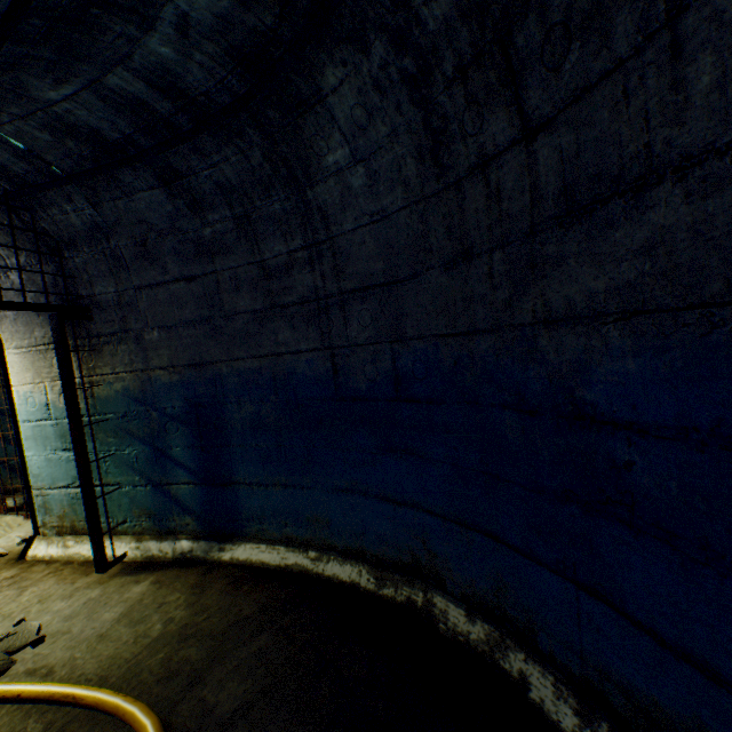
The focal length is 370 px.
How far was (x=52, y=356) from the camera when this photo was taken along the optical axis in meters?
3.22

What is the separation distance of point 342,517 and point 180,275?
219cm

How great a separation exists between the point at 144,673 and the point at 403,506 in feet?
5.38

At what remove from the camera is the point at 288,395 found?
2639 millimetres

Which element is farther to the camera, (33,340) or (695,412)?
(33,340)

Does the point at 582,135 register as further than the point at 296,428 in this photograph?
No

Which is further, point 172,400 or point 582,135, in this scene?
point 172,400

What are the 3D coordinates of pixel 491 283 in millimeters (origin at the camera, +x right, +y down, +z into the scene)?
(529, -350, 1546)

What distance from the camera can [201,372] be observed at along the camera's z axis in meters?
2.91

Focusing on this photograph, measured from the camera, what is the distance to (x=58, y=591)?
9.20 ft

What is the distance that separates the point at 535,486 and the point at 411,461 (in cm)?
76

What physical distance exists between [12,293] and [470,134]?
3.90 metres

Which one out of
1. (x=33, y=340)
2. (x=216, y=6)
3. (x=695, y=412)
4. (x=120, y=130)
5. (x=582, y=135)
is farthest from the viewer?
(x=33, y=340)

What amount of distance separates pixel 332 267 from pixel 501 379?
128cm

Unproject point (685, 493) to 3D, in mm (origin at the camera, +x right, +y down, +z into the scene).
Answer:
(861, 344, 986)

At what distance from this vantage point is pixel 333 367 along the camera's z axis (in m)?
2.41

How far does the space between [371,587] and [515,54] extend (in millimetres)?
2743

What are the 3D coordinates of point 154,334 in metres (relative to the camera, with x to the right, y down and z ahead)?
(-1.72, -0.26, 2.98)

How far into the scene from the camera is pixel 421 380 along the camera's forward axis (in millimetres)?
1972

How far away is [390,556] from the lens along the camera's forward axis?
2322mm

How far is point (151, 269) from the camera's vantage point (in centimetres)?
288

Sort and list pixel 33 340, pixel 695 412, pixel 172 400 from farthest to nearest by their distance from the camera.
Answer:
pixel 33 340 > pixel 172 400 > pixel 695 412

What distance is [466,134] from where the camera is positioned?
149 centimetres
